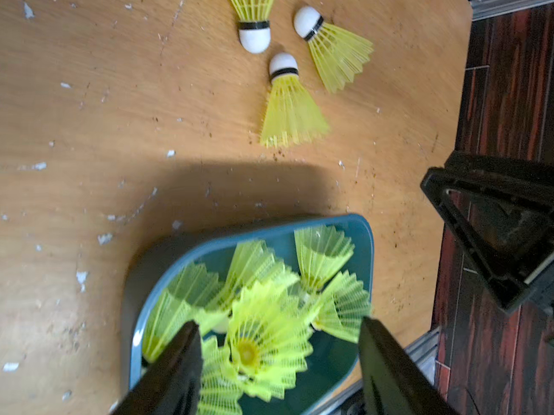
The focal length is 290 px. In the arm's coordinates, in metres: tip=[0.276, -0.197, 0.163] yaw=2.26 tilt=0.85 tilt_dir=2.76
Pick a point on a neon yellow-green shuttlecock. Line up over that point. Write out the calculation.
Neon yellow-green shuttlecock: at (324, 247)
Where the gripper would land: (122, 230)
Error right in the image ~ 0.173 m
Error up in the image ~ -0.043 m
Image right, in the arm's axes = (cos(yaw), sin(yaw)) = (cos(2.26), sin(2.26)) = (-0.636, 0.772)
Image up, in the arm's axes = (-sin(yaw), cos(yaw)) = (-0.772, -0.636)
Move = error right * image right + error up * image up = 0.173 * (-0.636, 0.772) + (-0.043) * (-0.772, -0.636) = (-0.077, 0.161) m
New position = tip + move = (0.276, -0.197) + (-0.077, 0.161) = (0.199, -0.036) m
Length of the move = sqrt((-0.077)**2 + 0.161**2) = 0.178 m
Lined up before the move (within 0.02 m)? 0.178 >= 0.02, so no
